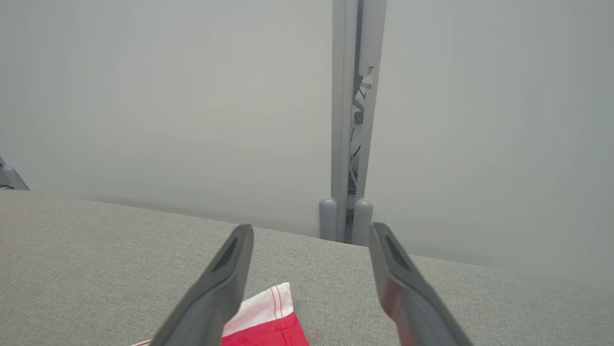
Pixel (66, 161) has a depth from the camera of 74.1 cm.
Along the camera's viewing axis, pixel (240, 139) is 59.2 cm out.
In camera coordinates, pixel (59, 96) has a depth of 63.0 cm.
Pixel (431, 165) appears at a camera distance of 53.3 cm.
